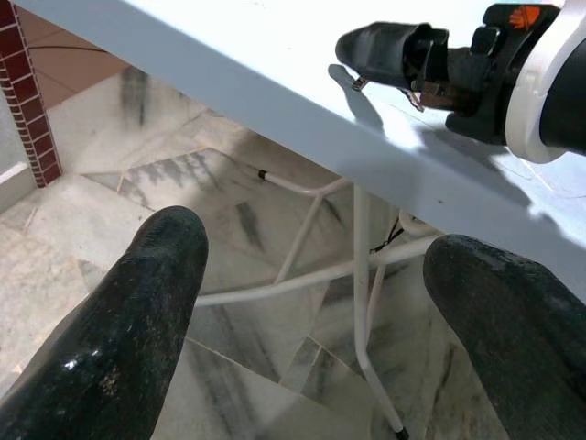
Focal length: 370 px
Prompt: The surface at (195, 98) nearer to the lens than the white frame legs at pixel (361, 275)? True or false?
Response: True

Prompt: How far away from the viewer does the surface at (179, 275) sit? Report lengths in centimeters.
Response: 7.8 cm

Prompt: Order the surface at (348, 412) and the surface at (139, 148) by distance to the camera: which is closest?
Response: The surface at (348, 412)

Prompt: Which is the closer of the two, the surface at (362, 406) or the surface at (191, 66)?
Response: The surface at (191, 66)

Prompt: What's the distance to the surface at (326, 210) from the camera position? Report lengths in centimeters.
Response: 107.4 cm

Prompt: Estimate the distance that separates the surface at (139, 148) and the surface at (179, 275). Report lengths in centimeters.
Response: 104.0 cm

